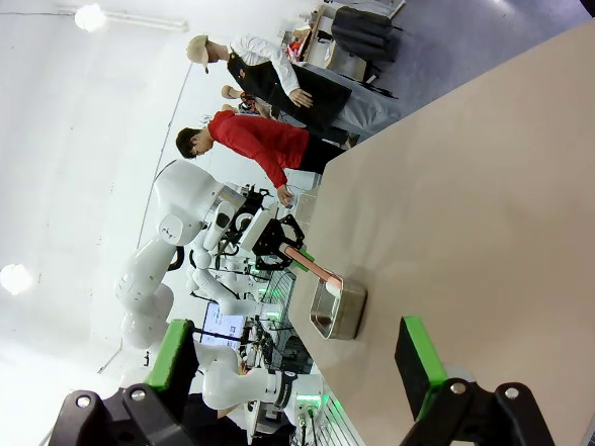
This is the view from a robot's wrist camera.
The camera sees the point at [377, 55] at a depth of 11.2 feet.
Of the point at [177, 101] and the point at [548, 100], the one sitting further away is the point at [177, 101].
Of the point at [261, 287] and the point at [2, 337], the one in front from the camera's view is the point at [261, 287].
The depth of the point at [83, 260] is 13.4 feet.
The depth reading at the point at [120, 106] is 13.7 feet.
